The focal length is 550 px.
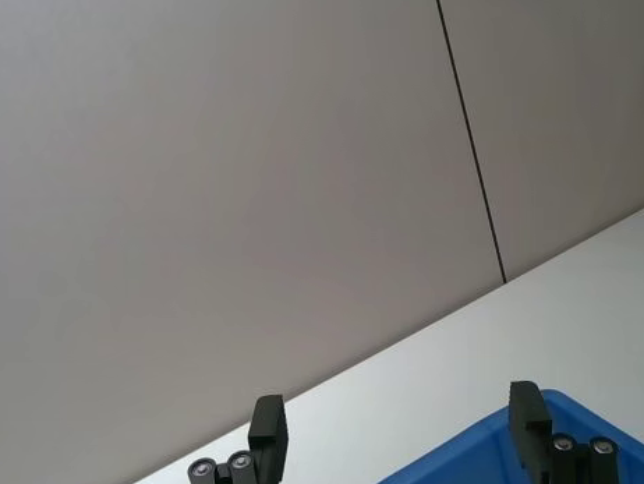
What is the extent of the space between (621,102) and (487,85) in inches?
7.85

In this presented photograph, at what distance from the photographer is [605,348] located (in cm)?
47.1

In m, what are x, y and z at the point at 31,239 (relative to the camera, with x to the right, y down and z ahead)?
(-0.220, -0.003, 0.434)

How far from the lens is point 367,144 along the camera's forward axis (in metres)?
0.54

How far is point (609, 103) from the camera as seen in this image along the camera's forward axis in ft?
2.08

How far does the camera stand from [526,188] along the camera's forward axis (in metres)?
0.62

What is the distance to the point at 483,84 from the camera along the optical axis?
1.877ft

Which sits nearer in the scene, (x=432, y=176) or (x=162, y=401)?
(x=162, y=401)

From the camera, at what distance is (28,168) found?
0.43 meters

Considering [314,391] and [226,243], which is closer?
[226,243]

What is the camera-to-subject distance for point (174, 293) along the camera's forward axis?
48.7cm

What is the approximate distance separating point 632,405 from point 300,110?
36.9 cm

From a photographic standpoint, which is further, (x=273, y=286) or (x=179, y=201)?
(x=273, y=286)

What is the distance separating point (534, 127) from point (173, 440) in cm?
49.5

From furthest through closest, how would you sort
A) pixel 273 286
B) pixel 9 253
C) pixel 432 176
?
pixel 432 176, pixel 273 286, pixel 9 253

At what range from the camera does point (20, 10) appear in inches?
16.41

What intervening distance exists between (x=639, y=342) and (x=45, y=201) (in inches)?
19.85

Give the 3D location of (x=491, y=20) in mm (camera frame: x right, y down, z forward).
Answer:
(179, -235, 559)

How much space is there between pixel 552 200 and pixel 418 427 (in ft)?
1.10

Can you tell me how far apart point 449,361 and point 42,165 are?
0.39 metres

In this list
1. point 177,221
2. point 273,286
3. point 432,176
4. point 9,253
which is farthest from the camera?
point 432,176

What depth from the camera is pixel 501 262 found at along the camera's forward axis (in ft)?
2.06

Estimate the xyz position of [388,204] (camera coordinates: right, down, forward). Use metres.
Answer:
(0.068, -0.038, 0.556)
